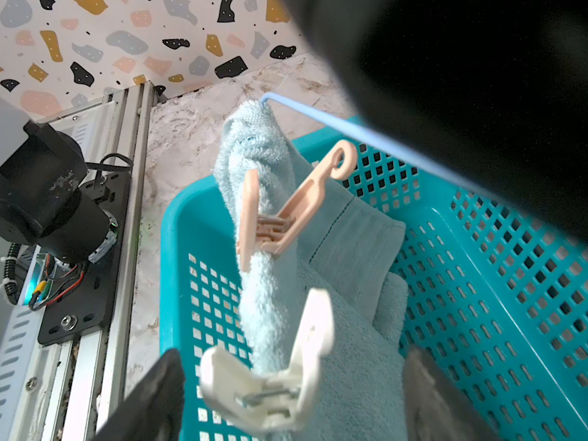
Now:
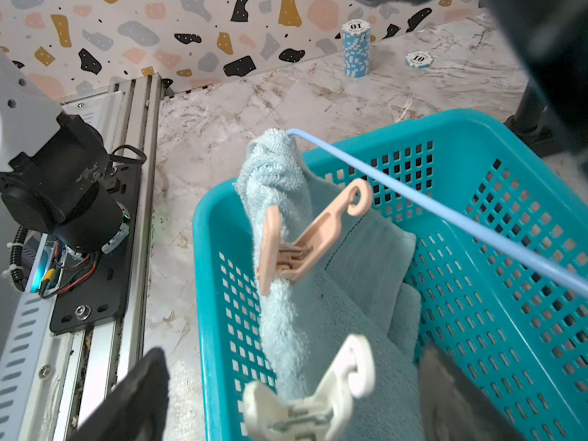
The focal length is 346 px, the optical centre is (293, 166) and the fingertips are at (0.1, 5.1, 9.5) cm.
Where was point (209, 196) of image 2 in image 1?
[184, 193]
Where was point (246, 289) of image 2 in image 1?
[222, 291]
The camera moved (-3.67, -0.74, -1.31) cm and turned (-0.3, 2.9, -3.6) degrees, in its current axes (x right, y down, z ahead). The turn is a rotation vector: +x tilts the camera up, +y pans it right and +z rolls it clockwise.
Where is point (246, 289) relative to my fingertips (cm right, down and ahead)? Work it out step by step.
Match in image 1: (222, 291)
Lens distortion: small
With the camera's turn undone = (222, 291) rotated by (0.3, -2.9, 3.6) degrees = (196, 285)
Disparity in x = 196 - 246 = -50 px
Pixels from centre = 196 - 293 = -97 px
Depth = (focal length * move right - pixels from centre * move ahead) / disparity = (346 * (-3.67) - (-97) * (-1.31)) / (-50) = (-1269.82 - 127.07) / (-50) = -1396.89 / (-50) = 27.9 cm
Right of the camera: about -3.8 cm
Down from the camera: about 9.2 cm
Offset = (right, down, depth) - fingertips = (-3.8, 9.2, 27.9) - (0.1, 5.1, 9.5) = (-3.9, 4.1, 18.4) cm
Is that point where the fingertips would close? no
